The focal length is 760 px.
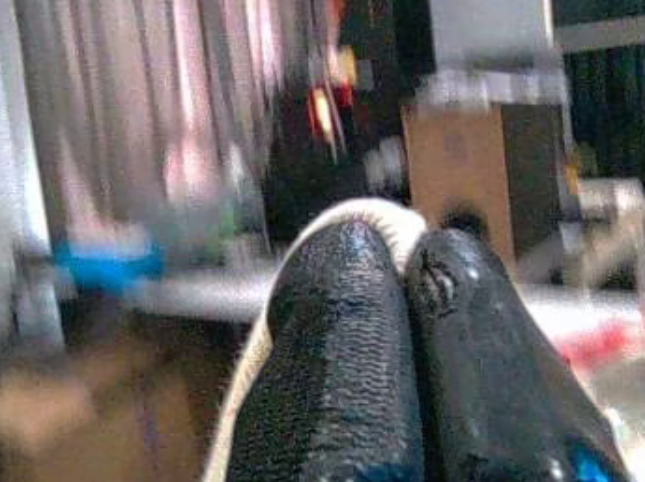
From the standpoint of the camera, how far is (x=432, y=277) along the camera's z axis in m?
0.08

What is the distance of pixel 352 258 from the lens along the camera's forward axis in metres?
0.08

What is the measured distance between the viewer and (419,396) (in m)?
0.07

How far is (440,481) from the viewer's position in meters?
0.06

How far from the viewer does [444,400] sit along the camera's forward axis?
0.07 meters

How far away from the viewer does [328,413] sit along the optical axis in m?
0.06

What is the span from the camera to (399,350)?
2.67 inches
